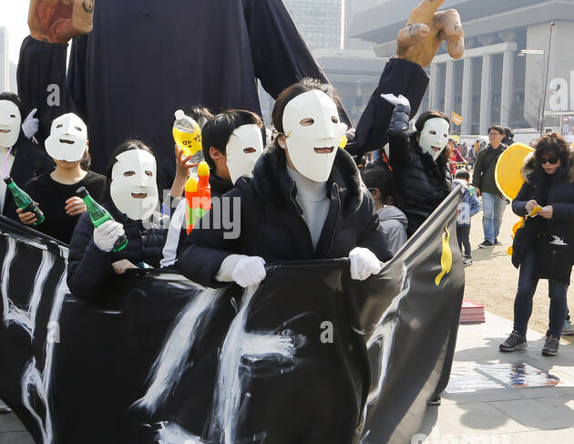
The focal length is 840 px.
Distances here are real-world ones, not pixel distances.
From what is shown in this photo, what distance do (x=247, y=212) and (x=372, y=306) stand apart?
1.88ft

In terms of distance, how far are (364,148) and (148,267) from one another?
236 cm

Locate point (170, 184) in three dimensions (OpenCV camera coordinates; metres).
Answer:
(-0.64, -0.21, 4.56)

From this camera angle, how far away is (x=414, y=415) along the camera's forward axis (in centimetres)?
414

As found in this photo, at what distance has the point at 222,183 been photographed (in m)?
3.55

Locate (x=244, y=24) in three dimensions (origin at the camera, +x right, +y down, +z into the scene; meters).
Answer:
(-0.25, -1.14, 4.88)

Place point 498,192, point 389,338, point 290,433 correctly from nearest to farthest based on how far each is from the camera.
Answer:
point 290,433, point 389,338, point 498,192

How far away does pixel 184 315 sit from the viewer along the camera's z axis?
3.14 m

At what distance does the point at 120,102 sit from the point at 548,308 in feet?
19.3

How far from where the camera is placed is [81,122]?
4.40 metres

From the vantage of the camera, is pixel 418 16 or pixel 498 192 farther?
pixel 498 192

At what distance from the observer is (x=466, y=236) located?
11.3 meters

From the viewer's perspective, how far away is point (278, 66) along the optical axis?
5027 mm

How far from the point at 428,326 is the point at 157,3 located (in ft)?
7.64

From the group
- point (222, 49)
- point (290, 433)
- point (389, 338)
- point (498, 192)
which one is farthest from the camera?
point (498, 192)

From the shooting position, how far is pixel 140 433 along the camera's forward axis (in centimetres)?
317

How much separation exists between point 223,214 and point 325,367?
2.23 feet

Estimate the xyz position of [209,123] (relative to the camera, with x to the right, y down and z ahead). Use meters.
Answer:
(-0.33, -0.41, 3.53)

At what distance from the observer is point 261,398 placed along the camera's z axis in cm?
292

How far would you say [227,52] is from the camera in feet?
15.7

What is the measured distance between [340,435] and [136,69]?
2.63 m

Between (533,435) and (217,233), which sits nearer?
(217,233)
